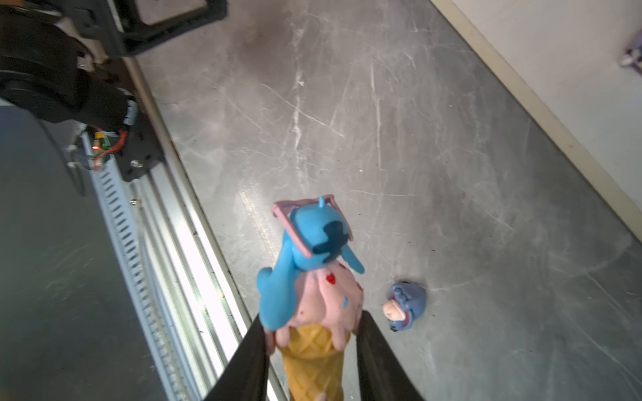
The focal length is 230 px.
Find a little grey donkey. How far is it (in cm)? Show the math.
Position in the image: (405, 305)
Edges: (393, 330), (414, 283)
Apparent size = sqrt((414 - 393)**2 + (330 - 283)**2) = 51 px
Actual size ~ 4.9 cm
Depth = focal length * actual size / apparent size = 230 * 4.9 / 51 = 22.1 cm
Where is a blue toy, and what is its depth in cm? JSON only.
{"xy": [314, 240], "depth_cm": 7.4}
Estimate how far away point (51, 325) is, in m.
0.329
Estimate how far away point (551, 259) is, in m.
0.223
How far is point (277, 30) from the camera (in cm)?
31.7
